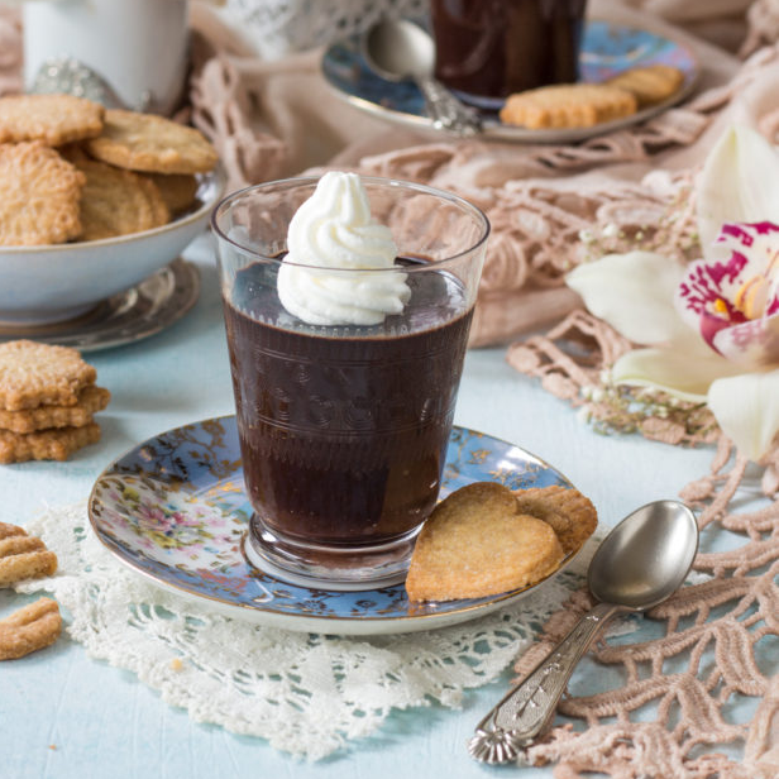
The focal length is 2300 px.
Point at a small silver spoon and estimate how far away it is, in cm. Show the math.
Pixel: (617, 589)
Edge pixels: (483, 760), (684, 506)
Apparent size = √((684 - 483)² + (760 - 506)²) = 324 px
True size ≈ 9.1 cm
Distance = focal length · true size / apparent size = 2300 · 9.1 / 324 = 64.6 cm
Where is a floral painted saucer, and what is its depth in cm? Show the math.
Pixel: (209, 525)
Edge pixels: (89, 517), (574, 555)
Apparent size = √((574 - 89)² + (555 - 517)²) = 486 px
True size ≈ 13.9 cm
Distance = focal length · true size / apparent size = 2300 · 13.9 / 486 = 65.8 cm
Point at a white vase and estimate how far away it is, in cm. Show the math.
Pixel: (114, 39)
Edge pixels: (23, 17), (187, 58)
Apparent size = √((187 - 23)² + (58 - 17)²) = 169 px
True size ≈ 7.0 cm
Distance = focal length · true size / apparent size = 2300 · 7.0 / 169 = 95.3 cm
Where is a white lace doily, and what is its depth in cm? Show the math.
Pixel: (272, 659)
Edge pixels: (23, 589), (493, 679)
Apparent size = √((493 - 23)² + (679 - 589)²) = 479 px
True size ≈ 13.0 cm
Distance = focal length · true size / apparent size = 2300 · 13.0 / 479 = 62.4 cm
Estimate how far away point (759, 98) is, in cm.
88.6
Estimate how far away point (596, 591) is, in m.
0.646
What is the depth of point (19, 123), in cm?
78.9
